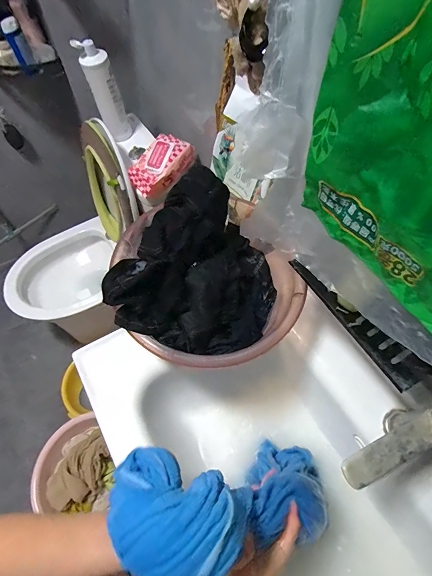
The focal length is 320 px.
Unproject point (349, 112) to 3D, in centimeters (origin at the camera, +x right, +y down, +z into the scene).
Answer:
(10.7, -14.1, 25.7)

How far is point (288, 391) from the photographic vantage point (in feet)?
2.192

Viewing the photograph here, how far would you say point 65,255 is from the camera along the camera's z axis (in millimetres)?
1266

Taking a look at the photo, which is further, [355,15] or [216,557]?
[216,557]

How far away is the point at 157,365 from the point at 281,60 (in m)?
0.501

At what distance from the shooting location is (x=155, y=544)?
11.05 inches

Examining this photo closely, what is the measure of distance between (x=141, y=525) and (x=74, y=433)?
102.3 centimetres

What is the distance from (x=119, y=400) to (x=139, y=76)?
3.478ft

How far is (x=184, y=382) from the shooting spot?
62.9 cm

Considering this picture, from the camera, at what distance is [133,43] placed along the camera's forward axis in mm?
1010

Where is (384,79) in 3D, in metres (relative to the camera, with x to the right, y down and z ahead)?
(0.121, -0.150, 0.230)

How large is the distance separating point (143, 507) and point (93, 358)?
1.102 feet

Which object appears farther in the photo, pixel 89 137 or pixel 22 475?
pixel 22 475

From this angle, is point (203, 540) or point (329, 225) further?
point (329, 225)

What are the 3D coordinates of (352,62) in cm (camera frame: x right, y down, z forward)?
(9.8, -16.3, 23.1)

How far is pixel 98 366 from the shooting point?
58.9 cm

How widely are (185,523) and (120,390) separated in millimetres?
322

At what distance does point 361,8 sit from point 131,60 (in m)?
1.078

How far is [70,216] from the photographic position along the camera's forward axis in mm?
1630

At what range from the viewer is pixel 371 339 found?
0.473m

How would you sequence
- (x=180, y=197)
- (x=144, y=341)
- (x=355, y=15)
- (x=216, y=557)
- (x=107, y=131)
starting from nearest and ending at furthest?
(x=355, y=15) < (x=216, y=557) < (x=144, y=341) < (x=180, y=197) < (x=107, y=131)

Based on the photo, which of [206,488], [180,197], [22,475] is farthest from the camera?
[22,475]

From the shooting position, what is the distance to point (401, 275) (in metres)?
0.294
